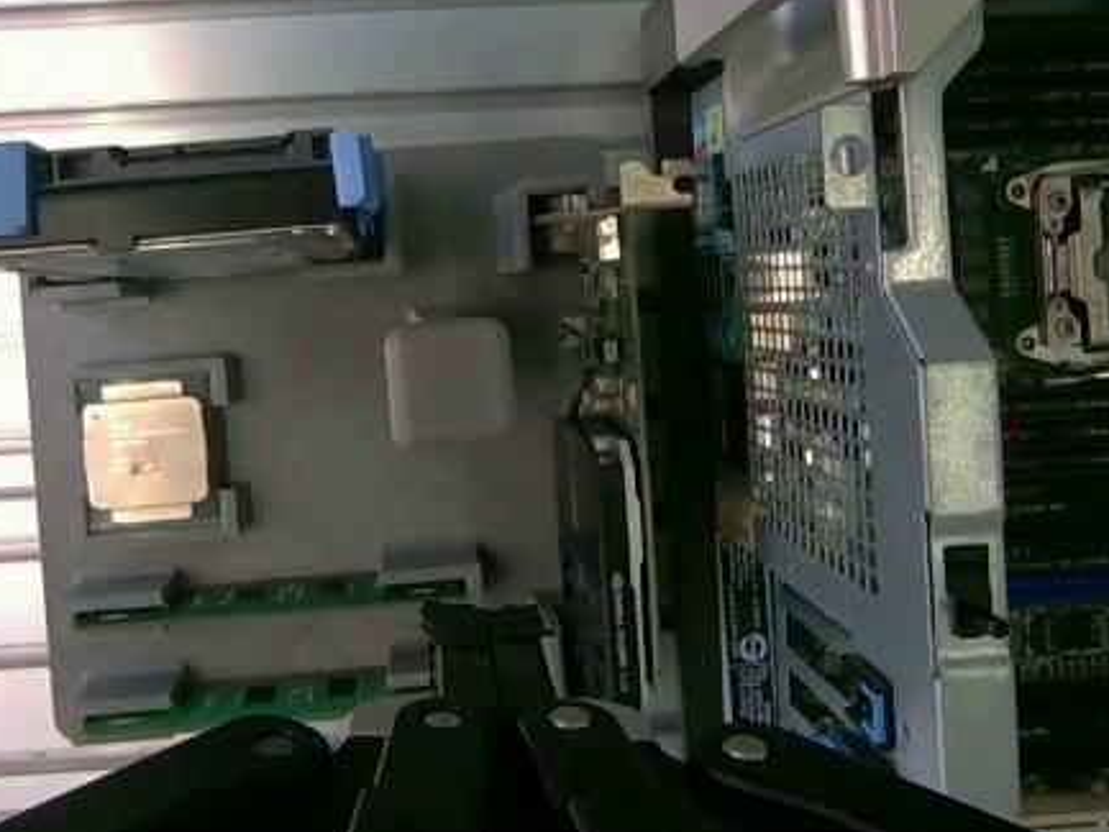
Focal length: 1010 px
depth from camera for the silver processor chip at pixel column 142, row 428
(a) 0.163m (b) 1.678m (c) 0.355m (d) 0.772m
(c)
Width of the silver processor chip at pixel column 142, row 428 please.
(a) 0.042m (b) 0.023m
(a)
